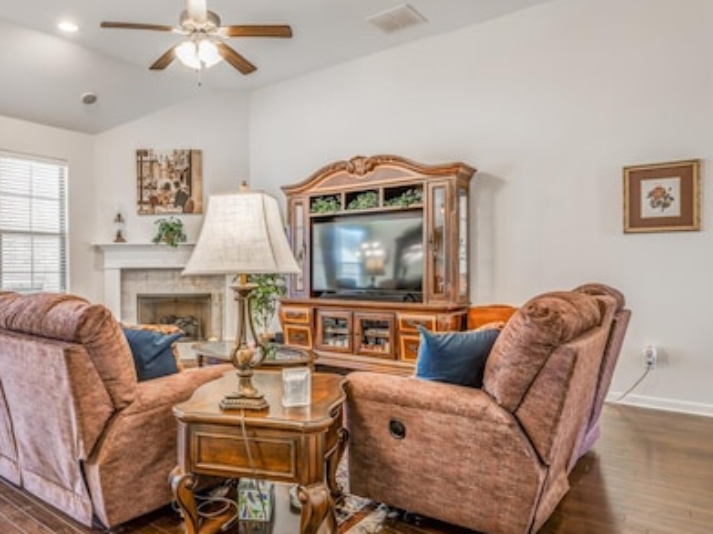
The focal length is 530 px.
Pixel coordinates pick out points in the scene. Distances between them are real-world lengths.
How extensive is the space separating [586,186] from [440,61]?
1831 mm

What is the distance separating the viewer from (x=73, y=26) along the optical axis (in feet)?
14.7

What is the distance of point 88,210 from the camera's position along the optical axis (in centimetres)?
598

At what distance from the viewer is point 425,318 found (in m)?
4.81

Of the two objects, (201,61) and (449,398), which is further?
(201,61)

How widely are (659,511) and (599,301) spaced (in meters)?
0.96

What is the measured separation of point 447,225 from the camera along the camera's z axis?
4.83 m

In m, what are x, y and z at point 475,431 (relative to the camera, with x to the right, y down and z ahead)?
(0.44, 0.63, 2.11)

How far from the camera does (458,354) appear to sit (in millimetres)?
2307

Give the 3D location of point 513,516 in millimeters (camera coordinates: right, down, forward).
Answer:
(576, 952, 2108)

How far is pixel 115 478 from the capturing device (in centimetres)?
201

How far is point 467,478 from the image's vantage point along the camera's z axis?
2.15 meters

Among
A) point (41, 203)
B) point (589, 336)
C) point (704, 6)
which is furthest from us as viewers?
point (41, 203)

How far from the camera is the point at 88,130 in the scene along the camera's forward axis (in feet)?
19.4

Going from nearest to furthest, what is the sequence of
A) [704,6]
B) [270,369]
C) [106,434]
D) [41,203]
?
[106,434], [270,369], [704,6], [41,203]

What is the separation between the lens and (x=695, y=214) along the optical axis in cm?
428

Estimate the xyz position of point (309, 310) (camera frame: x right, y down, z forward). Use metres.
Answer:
(-0.53, 0.46, 5.47)

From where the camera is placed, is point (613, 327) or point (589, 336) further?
point (613, 327)

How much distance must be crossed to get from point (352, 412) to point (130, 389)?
3.17ft

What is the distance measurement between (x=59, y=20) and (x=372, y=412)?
4403 millimetres

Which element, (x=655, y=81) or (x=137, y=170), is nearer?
(x=655, y=81)

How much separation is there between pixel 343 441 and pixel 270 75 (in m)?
5.00

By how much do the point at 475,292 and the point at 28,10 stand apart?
183 inches
